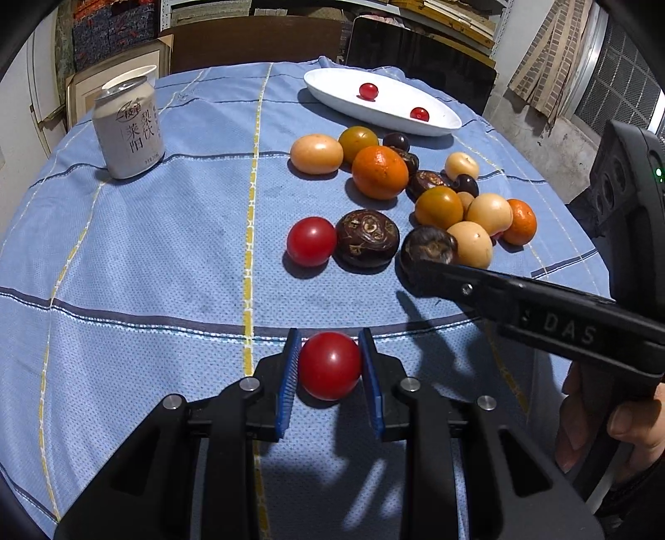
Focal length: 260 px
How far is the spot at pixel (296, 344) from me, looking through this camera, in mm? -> 110 millimeters, roughly.
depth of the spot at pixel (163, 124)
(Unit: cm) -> The camera is 23.6 centimeters from the spot at pixel (163, 124).
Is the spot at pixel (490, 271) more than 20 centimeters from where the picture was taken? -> nope
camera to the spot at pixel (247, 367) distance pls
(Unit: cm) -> Somewhere near 11.8 centimeters.
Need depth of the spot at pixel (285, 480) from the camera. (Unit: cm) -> 9.0 centimeters or so.
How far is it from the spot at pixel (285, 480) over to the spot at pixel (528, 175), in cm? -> Best guess: 54.4 centimeters.
